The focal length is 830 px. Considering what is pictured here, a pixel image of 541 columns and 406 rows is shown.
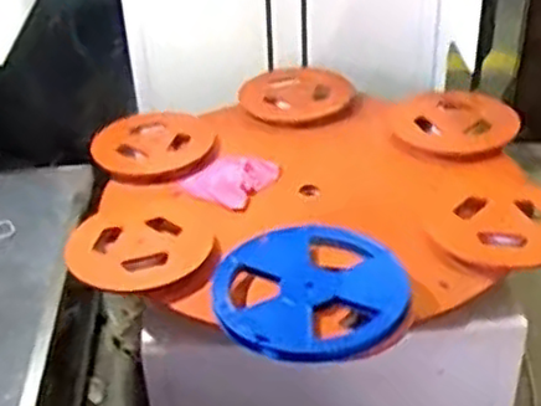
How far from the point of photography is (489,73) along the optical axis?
8.690 feet

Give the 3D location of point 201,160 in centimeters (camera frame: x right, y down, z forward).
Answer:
(-14.6, -8.9, 176.1)

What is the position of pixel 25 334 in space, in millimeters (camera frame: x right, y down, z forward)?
(-422, 226, 1409)

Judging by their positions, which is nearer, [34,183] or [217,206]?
[217,206]

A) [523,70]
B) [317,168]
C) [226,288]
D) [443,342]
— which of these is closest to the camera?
[226,288]

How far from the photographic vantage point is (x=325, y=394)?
1.616m

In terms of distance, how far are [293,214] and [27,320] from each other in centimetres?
54.5

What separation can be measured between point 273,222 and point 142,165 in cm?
37.0

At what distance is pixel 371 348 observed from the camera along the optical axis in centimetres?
128.3

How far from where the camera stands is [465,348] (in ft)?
5.044

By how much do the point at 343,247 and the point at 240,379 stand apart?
33.8cm

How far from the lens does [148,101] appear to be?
212.7 cm

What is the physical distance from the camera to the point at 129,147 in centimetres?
184.9

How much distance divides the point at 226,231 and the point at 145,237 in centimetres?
15.3

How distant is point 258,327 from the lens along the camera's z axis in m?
1.297

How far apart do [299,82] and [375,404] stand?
0.771 m

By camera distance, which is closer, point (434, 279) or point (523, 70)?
point (434, 279)

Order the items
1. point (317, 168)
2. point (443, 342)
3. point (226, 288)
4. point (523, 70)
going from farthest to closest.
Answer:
point (523, 70)
point (317, 168)
point (443, 342)
point (226, 288)

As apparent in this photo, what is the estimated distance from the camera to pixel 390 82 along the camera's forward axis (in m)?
2.150

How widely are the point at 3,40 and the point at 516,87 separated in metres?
1.524

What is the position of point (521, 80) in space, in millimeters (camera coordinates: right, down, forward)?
(728, -356, 2494)

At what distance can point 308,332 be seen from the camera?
1.285 m

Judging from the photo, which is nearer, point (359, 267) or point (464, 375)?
point (359, 267)
